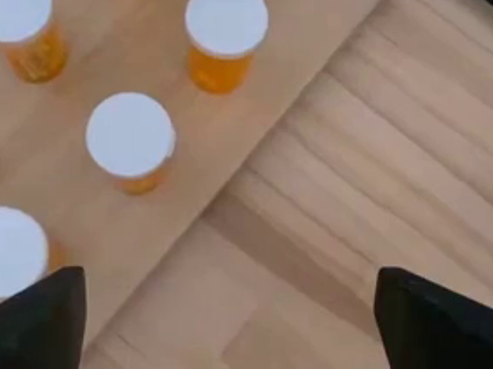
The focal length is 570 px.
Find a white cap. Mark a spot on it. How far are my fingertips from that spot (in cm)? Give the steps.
Where the fingertips would meet: pixel (239, 287), depth ≈ 10.9 cm
White cap: pixel (225, 13), depth ≈ 31.2 cm
Forward = object depth - fingertip depth = 31.2 - 10.9 = 20.3 cm
Right of the fingertips ≈ 1.2 cm
Down from the fingertips ≈ -11.6 cm
Total distance = √(forward² + right² + down²) = √(20.3² + 1.2² + (-11.6)²) = 23.4 cm
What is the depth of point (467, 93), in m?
0.424
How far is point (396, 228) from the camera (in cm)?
40.2
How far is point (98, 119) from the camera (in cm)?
29.7
